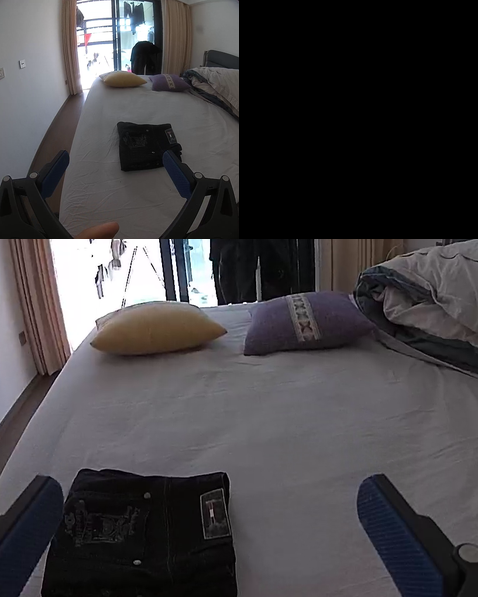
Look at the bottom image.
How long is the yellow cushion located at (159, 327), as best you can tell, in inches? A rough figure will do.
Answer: I'd guess 16 inches.
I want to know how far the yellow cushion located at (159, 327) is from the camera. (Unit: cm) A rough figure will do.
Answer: Maybe 112 centimetres.
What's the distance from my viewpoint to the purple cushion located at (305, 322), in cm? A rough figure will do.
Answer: About 110 centimetres.
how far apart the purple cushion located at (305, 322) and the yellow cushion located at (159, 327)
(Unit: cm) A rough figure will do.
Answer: approx 46 centimetres
